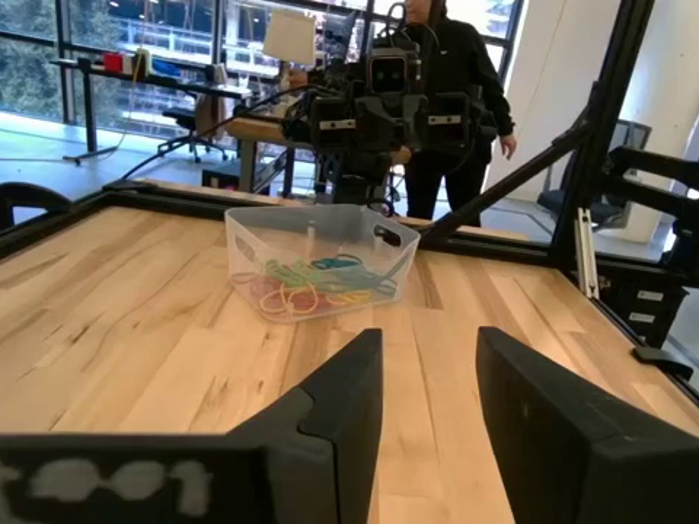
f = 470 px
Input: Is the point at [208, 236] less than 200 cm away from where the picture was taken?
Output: Yes
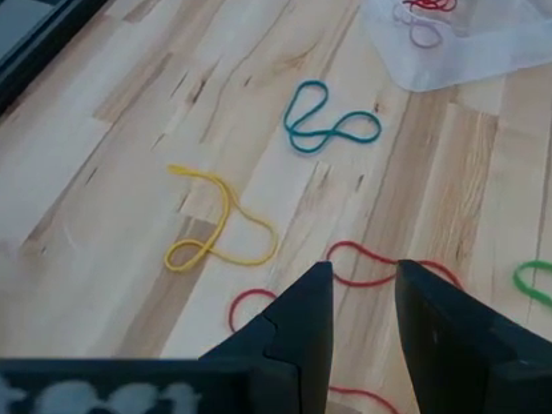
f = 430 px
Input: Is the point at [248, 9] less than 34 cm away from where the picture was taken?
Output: No
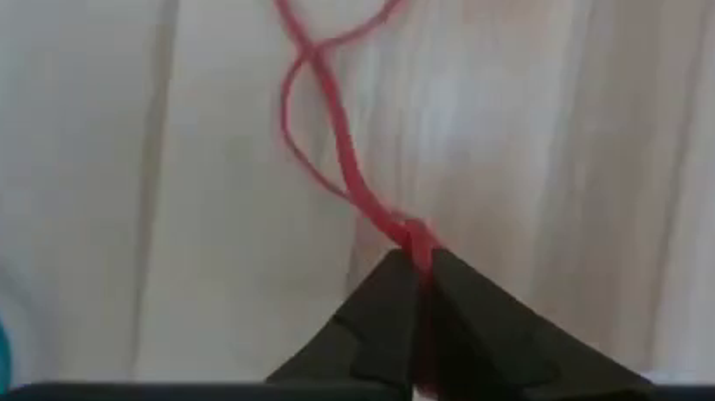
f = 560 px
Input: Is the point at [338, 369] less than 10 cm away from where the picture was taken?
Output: Yes
